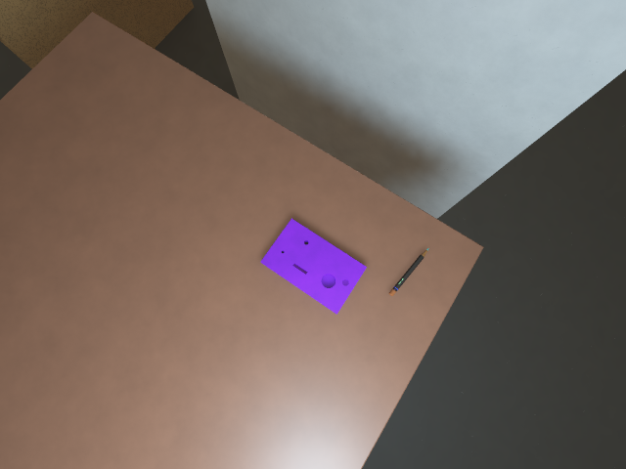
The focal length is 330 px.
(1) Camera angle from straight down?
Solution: 14 deg.
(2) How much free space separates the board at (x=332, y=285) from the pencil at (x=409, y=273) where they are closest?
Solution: 5.5cm.
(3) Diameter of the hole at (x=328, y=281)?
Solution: 2.4cm.
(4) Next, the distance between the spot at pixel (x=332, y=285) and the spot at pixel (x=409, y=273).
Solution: 13.6cm.
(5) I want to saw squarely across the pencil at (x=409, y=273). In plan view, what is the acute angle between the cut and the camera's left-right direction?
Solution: 41 deg.
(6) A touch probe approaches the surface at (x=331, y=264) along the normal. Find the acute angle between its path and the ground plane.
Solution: 90 deg.
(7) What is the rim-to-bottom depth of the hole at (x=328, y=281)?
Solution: 0.9cm.
